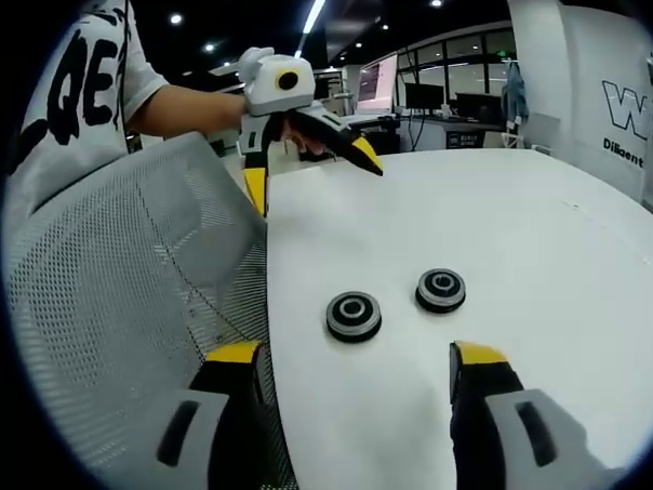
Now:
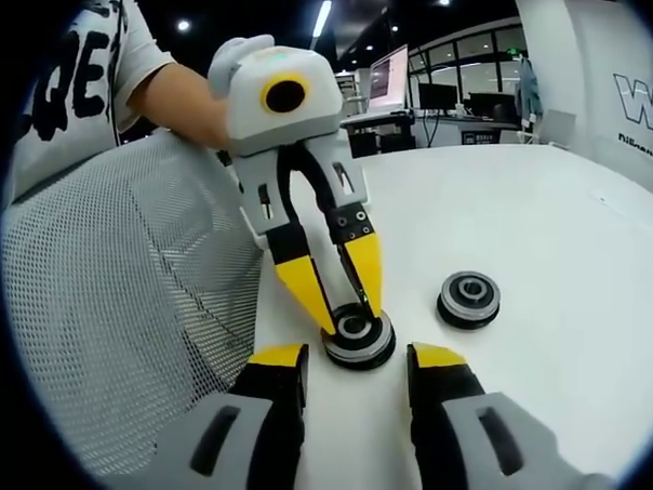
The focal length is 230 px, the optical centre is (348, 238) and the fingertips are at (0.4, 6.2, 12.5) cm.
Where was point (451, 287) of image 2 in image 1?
[426, 280]
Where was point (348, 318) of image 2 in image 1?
[348, 302]
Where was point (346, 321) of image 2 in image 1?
[346, 304]
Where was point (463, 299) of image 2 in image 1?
[435, 289]
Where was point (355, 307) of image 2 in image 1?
[354, 294]
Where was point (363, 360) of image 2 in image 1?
[357, 334]
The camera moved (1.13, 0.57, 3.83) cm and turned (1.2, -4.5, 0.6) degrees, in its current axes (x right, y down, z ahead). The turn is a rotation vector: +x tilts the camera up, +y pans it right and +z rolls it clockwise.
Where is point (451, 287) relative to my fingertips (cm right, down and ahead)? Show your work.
Same point in image 1: (426, 280)
Lens distortion: small
With the camera's turn undone = (426, 280) rotated by (-1.2, 4.5, -0.6) degrees = (448, 285)
Disparity in x = 448 - 451 = -3 px, too small to triangulate
Estimated depth ~ 14.3 cm
Right of the camera ~ 7.0 cm
Down from the camera ~ 3.3 cm
From the fingertips = (right, down, depth) - fingertips = (7.0, 3.3, 14.3) - (0.4, 6.2, 12.5) = (6.6, -2.9, 1.8) cm
Would closing now pinch that exact spot? no
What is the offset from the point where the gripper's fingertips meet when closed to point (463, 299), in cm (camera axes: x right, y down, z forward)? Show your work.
Same point in image 1: (435, 289)
Lens distortion: too large to triangulate
Estimated depth ~ 13.1 cm
Right of the camera ~ 7.3 cm
Down from the camera ~ 3.9 cm
From the fingertips = (right, down, depth) - fingertips = (7.3, 3.9, 13.1) - (0.4, 6.2, 12.5) = (6.9, -2.3, 0.6) cm
Would closing now pinch that exact spot? no
